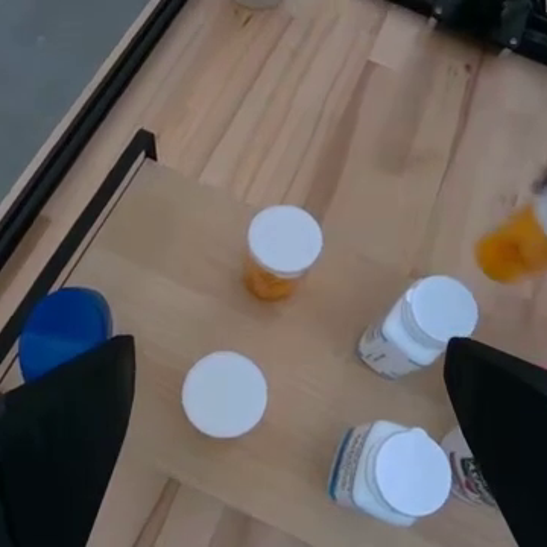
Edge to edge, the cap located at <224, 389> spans four centimetres.
